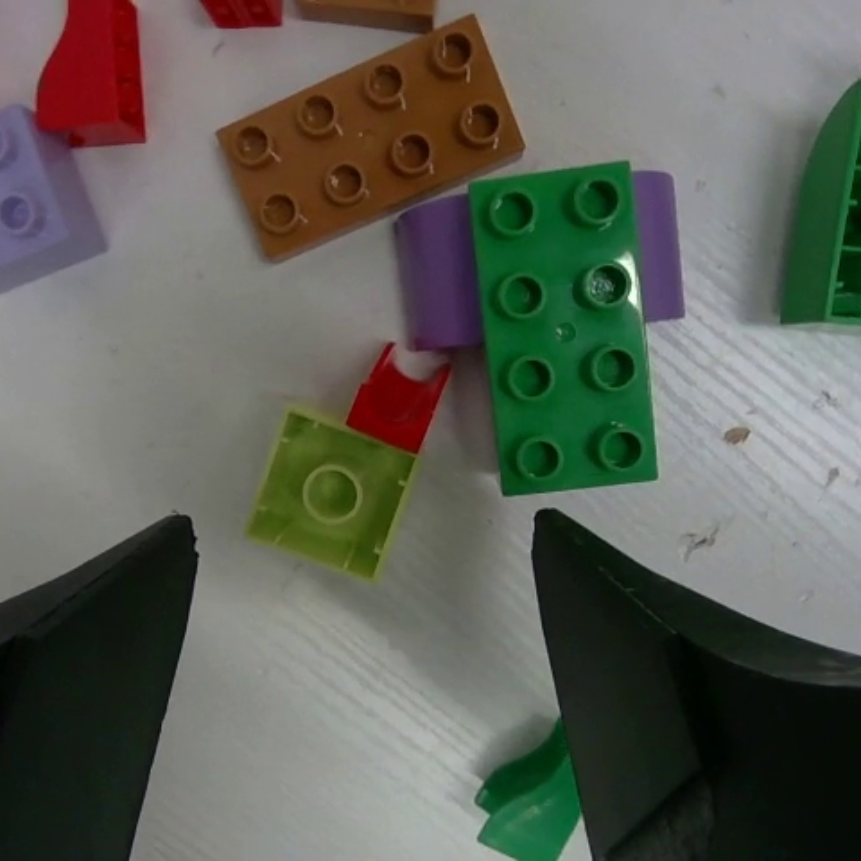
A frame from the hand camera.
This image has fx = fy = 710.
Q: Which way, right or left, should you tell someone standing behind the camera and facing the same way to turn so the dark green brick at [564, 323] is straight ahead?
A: right
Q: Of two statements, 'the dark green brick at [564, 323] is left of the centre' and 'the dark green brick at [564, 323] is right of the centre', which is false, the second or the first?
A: the first
